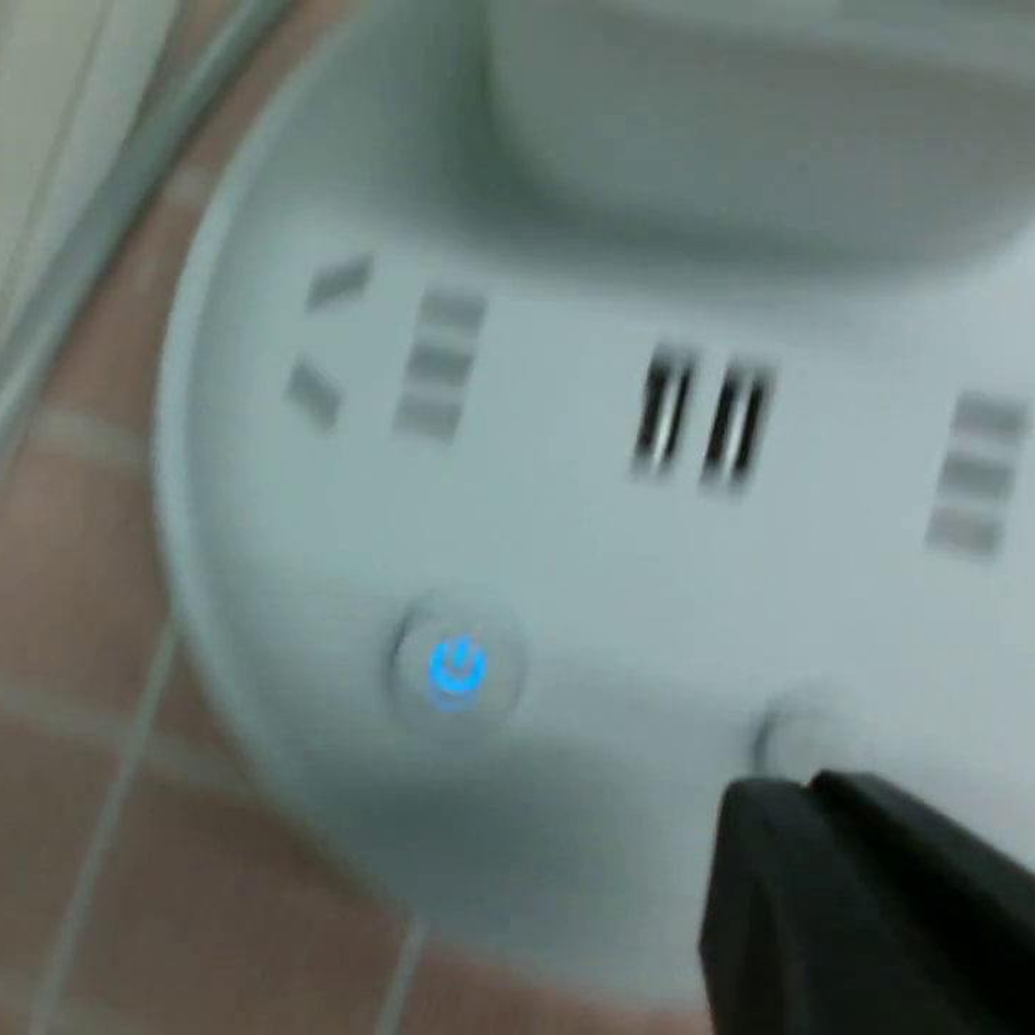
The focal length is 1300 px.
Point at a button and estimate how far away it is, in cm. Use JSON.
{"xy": [459, 659], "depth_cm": 15.3}
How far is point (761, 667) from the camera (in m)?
0.151
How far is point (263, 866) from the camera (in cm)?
18.5
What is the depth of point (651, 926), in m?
0.153
